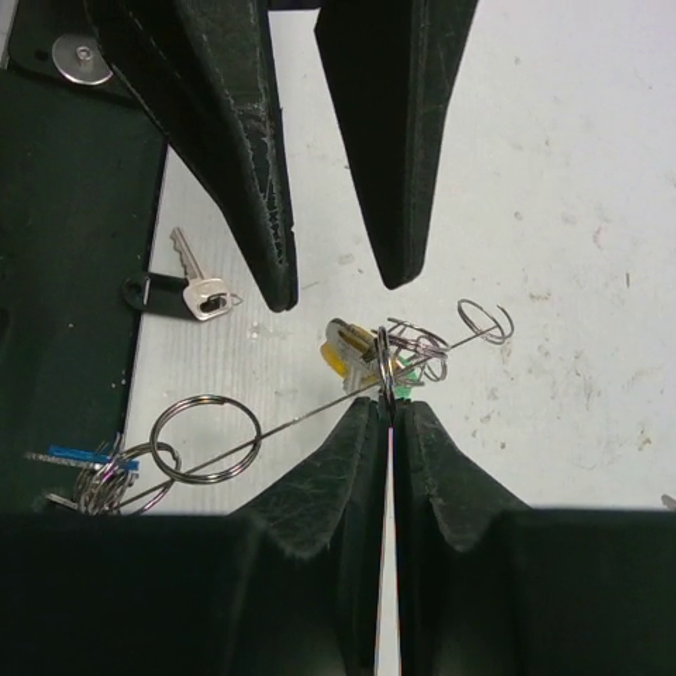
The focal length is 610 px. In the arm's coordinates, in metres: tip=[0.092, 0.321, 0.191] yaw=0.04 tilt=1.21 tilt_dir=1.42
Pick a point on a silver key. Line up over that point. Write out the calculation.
Silver key: at (209, 296)
Where the gripper would land: (229, 468)
Error right in the picture ~ -0.020 m
Error up in the picture ~ 0.088 m
Picture right, in the arm's axes = (cos(yaw), sin(yaw)) = (cos(0.04), sin(0.04)) = (0.999, 0.040)
Picture up, in the arm's axes = (-sin(yaw), cos(yaw)) = (-0.040, 0.999)
Move = error right * picture right + error up * picture up = -0.020 * (0.999, 0.040) + 0.088 * (-0.040, 0.999) = (-0.024, 0.087) m
Target = tip + move = (0.092, 0.321) + (-0.024, 0.087) = (0.068, 0.408) m
Length of the move = sqrt((-0.024)**2 + 0.087**2) = 0.090 m
Lined up to begin with (within 0.02 m)? 0.090 >= 0.02, so no
